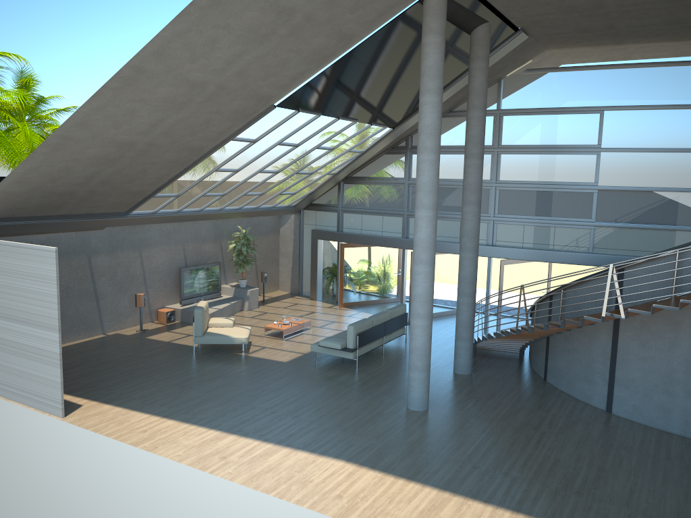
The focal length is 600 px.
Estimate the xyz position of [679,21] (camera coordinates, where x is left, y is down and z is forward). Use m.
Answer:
(-6.51, -4.63, 11.68)

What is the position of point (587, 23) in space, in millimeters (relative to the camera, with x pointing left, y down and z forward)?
(-4827, -4705, 11940)

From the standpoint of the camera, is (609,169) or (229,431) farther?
(609,169)

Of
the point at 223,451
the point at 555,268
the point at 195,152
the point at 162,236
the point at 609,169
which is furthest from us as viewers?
the point at 555,268

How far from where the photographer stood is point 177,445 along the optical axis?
8.76m

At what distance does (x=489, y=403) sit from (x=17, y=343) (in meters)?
8.18

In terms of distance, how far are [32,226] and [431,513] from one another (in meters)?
9.21

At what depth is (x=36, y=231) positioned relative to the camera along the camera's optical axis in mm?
11953

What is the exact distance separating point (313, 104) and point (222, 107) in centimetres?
210

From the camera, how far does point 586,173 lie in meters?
14.5

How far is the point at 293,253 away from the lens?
2016 centimetres

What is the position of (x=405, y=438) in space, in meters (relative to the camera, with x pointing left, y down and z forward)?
(-0.92, 2.76, 9.18)

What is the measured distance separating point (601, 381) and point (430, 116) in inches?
218

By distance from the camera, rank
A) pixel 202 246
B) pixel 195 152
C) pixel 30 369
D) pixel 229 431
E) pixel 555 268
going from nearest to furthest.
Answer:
pixel 229 431
pixel 30 369
pixel 195 152
pixel 202 246
pixel 555 268

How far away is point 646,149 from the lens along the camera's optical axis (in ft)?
45.4

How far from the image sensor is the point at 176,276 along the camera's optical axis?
54.2 feet

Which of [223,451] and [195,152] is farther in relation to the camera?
[195,152]

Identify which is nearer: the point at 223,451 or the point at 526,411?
the point at 223,451

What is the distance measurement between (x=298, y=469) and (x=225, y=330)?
601 centimetres

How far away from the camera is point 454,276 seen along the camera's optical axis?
17.6m

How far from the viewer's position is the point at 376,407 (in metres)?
10.4

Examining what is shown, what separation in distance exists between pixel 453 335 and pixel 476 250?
13.1 feet

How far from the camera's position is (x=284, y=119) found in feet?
39.0
